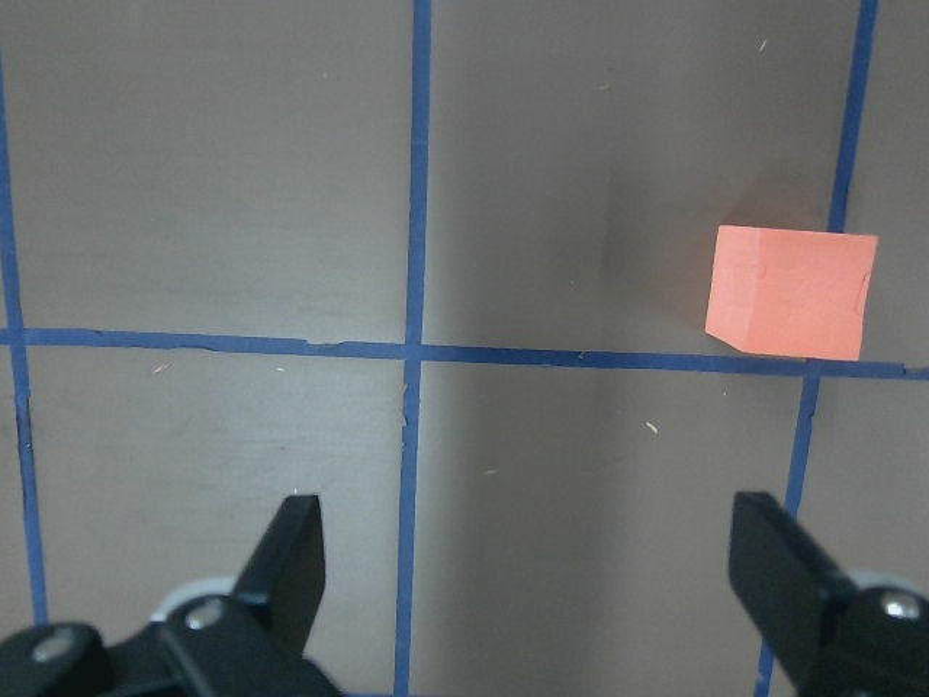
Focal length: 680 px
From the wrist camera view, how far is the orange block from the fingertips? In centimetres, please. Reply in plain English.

23.7 centimetres.

